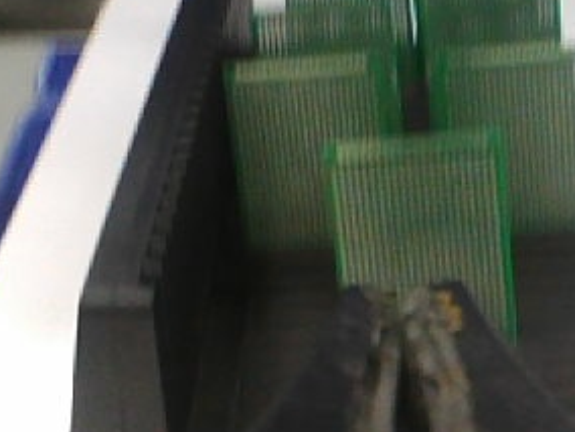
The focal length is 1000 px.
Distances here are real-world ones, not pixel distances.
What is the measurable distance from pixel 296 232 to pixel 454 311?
28.5 centimetres

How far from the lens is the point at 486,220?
1.082 feet

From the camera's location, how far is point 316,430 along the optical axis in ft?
0.268

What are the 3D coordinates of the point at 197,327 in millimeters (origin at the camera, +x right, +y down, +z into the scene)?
(-29, 36, 336)

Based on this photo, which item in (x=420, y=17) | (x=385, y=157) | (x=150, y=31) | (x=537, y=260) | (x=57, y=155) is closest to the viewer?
(x=385, y=157)

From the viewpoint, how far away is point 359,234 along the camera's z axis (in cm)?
33.4

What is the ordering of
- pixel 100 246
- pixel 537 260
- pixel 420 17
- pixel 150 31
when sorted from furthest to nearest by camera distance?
pixel 150 31, pixel 420 17, pixel 537 260, pixel 100 246

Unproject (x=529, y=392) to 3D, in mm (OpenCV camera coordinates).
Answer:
(21, 15, 86)

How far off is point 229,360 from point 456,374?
0.266 metres

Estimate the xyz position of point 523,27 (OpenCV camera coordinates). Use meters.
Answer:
(0.098, -0.078, 0.403)

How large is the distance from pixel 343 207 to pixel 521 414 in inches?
9.82

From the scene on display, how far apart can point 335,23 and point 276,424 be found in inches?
13.04

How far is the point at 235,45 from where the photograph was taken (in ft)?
1.307

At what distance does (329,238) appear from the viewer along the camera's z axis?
38.8 centimetres

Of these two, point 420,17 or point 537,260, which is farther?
point 420,17

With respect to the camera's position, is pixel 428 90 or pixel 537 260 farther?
pixel 428 90

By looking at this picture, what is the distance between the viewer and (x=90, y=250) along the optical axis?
16.88 inches

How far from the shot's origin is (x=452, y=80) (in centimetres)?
36.1

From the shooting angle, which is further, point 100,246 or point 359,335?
point 100,246

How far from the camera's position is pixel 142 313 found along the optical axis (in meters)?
0.281

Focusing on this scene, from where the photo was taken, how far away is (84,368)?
29.2cm

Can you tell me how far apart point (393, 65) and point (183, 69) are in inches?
3.64
